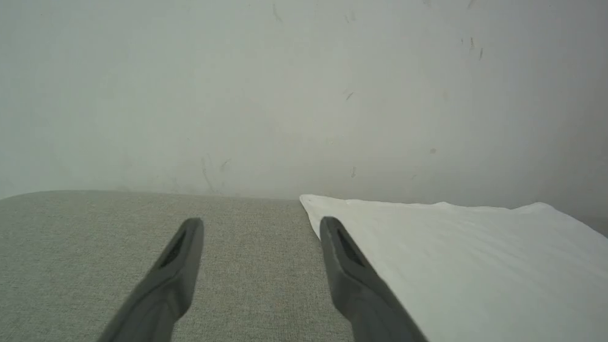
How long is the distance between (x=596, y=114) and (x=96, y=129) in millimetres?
827

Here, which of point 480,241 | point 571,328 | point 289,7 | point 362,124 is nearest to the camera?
point 571,328

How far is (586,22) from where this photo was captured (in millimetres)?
446

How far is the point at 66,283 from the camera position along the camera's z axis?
22.4 cm

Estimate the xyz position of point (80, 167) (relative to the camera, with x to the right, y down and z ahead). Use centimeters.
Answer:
(-41.5, -0.8, 51.4)

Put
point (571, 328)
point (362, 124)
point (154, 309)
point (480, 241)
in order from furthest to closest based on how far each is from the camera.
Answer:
point (362, 124), point (480, 241), point (571, 328), point (154, 309)

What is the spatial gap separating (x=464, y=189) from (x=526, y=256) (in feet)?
0.877

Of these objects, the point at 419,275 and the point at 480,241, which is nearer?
the point at 419,275

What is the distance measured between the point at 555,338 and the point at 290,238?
0.224m

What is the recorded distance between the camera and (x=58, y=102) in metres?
0.456

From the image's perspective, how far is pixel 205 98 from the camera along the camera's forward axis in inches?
18.50

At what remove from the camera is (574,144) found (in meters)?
0.536

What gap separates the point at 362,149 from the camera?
52.6 cm

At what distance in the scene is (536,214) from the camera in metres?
0.410

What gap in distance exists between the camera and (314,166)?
53.8cm

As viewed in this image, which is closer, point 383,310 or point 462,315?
point 383,310

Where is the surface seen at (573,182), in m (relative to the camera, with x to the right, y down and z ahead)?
(0.482, 0.022, 0.570)

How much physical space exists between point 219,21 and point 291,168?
258 millimetres

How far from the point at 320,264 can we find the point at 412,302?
8.2 centimetres

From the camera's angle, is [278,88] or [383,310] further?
[278,88]

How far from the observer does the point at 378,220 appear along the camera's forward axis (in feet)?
1.196

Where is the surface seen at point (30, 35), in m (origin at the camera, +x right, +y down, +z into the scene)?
(-0.411, -0.207, 0.406)

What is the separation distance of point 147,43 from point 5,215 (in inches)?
11.60
